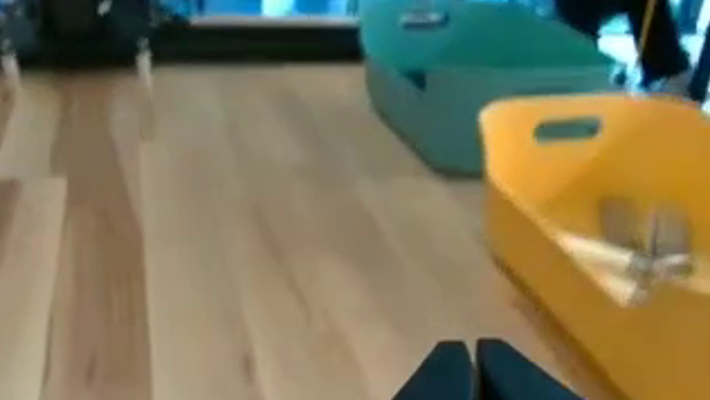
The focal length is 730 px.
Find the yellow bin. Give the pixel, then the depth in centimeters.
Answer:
[706,246], 40.4 centimeters

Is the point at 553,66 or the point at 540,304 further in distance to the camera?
the point at 553,66

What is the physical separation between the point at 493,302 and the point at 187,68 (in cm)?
41.3

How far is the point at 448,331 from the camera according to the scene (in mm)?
347

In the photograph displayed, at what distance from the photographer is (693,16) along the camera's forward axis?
3.58 meters

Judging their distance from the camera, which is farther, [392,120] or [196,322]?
[392,120]

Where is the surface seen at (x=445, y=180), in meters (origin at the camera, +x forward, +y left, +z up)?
(0.497, -0.063, 0.013)

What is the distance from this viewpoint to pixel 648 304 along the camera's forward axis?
269 mm

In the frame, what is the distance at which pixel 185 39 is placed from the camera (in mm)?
699

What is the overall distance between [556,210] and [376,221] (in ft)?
0.36

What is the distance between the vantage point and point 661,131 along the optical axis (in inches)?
16.94

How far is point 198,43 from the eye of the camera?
2.281ft

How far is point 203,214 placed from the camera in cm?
43.9

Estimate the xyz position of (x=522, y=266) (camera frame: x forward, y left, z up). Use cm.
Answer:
(36.8, -8.6, -3.4)

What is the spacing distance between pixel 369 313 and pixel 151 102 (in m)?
0.32

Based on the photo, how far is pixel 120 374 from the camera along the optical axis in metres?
0.31

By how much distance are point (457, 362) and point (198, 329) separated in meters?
0.27

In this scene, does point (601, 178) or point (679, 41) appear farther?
point (679, 41)
